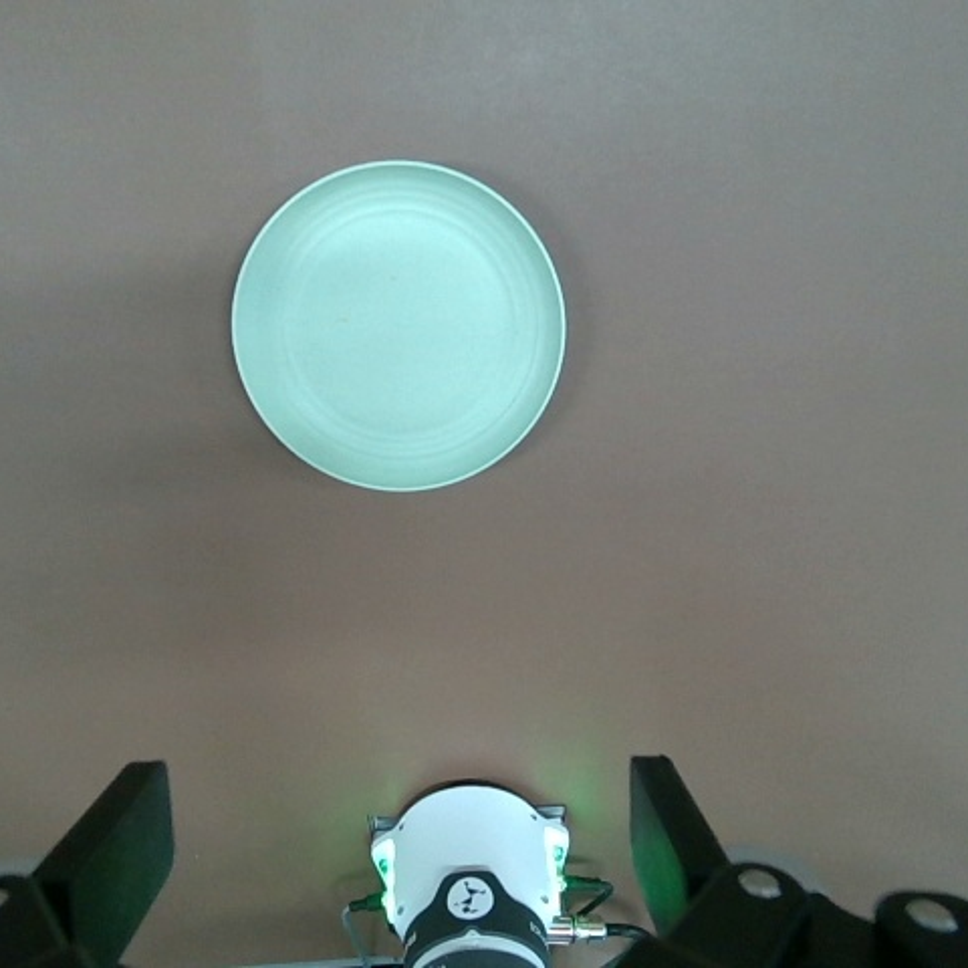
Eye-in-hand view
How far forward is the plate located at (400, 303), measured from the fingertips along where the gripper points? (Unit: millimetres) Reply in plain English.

The plate located at (400, 303): 394 millimeters.

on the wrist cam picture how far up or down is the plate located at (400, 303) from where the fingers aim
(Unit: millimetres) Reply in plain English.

Shift 142 millimeters up to line up.

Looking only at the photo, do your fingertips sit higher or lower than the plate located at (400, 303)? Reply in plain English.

In the photo, the fingertips appear lower than the plate located at (400, 303).

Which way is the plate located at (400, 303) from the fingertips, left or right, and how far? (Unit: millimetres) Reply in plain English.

Probably 21 millimeters to the left.

